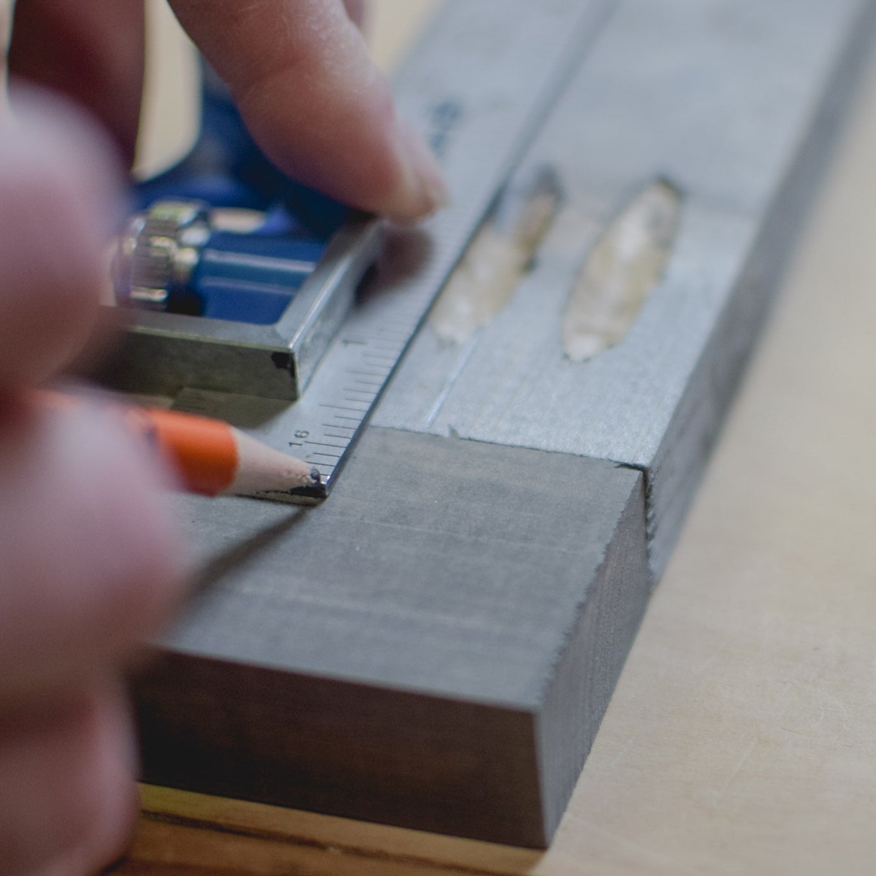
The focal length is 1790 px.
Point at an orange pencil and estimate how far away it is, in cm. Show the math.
Position in the image: (211, 451)
Opposite edges: (48, 393), (317, 491)
Size in pixels = sqrt((317 - 48)**2 + (491 - 393)**2) = 286 px
Actual size ~ 3.8 cm
Depth = focal length * actual size / size in pixels = 1790 * 3.8 / 286 = 23.8 cm
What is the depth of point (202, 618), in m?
0.235
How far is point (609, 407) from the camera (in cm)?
26.9
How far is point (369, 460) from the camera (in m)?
0.261
